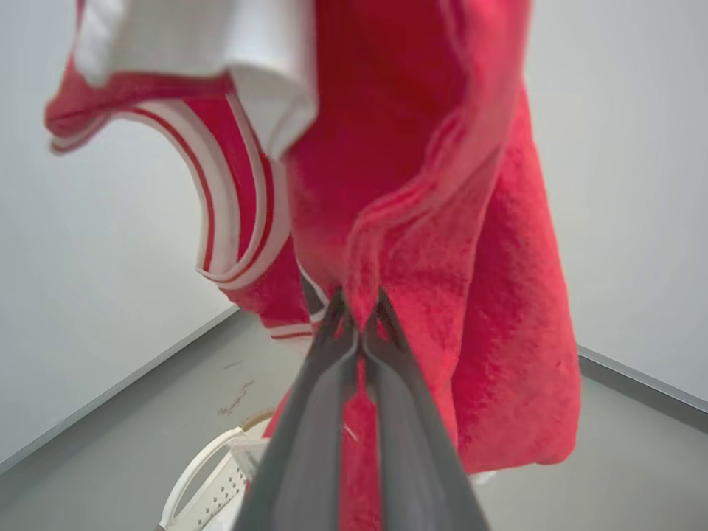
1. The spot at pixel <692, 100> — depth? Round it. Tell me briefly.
0.37 m from the camera.
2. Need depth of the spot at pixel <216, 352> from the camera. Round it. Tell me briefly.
Estimated at 0.70 m.
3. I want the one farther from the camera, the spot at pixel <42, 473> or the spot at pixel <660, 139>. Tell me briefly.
Farther: the spot at pixel <42, 473>
